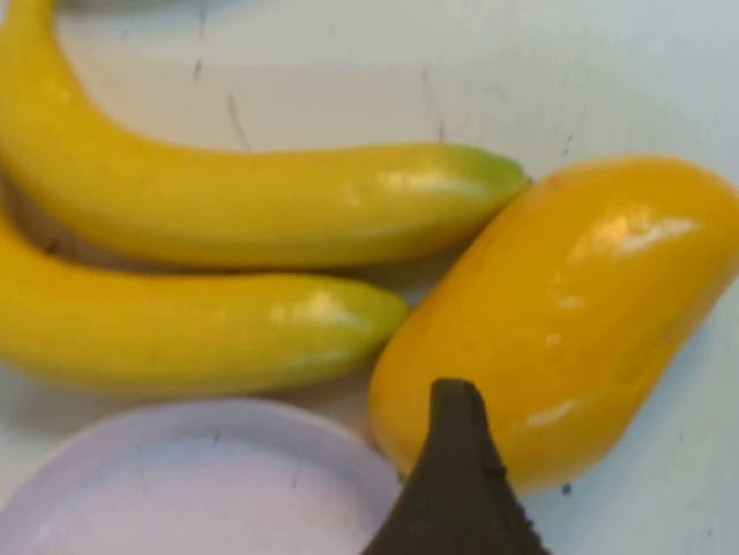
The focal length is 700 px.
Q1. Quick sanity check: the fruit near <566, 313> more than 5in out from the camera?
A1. Yes

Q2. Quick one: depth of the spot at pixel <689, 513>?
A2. Around 8.5in

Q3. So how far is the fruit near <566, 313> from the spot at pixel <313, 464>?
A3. Around 4.0in

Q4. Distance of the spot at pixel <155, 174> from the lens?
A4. Around 8.2in

